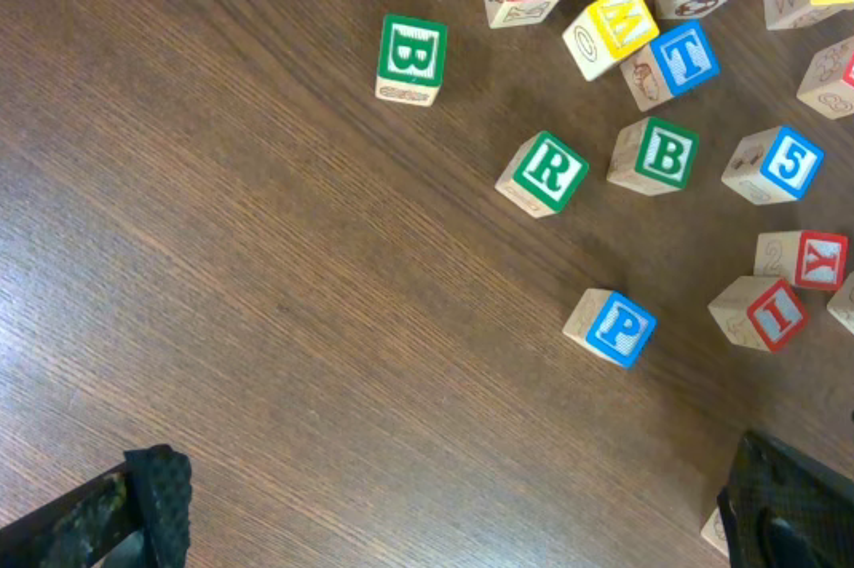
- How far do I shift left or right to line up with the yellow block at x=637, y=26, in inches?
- 3.8 inches to the right.
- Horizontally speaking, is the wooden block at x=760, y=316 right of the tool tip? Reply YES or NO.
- YES.
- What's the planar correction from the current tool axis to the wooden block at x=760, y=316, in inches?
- 6.7 inches to the right, 2.5 inches down.
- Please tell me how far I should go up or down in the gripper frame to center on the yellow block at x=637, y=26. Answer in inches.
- 3.0 inches up.
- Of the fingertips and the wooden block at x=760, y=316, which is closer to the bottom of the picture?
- The fingertips.
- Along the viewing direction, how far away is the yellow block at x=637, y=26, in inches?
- 10.1 inches.
